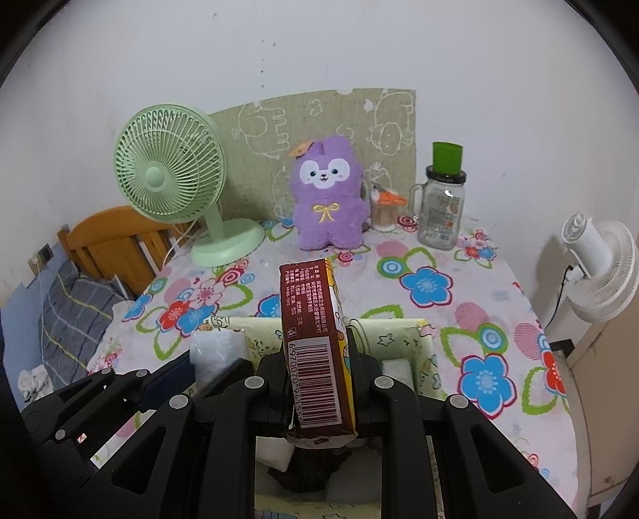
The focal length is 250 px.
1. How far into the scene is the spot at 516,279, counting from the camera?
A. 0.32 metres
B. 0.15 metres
A
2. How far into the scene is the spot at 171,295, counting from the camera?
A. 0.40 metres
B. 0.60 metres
A
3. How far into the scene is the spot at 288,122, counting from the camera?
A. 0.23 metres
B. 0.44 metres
B
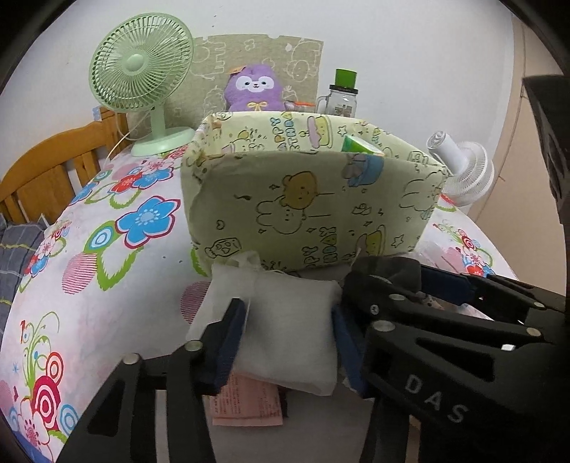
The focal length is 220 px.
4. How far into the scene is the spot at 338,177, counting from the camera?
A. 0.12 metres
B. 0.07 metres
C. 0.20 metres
A
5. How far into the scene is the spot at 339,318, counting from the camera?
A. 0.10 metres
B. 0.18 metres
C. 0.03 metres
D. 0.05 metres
A
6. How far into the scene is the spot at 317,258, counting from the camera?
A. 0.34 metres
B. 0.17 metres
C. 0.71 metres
B
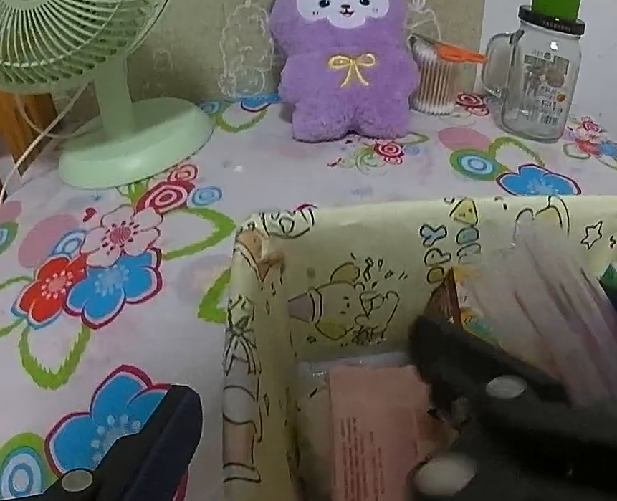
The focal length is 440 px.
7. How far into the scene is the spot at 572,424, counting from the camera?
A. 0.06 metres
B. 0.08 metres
A
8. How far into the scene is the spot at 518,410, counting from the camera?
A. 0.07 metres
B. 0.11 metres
A
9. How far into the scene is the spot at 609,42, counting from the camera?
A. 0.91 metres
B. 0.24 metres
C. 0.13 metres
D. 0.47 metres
D
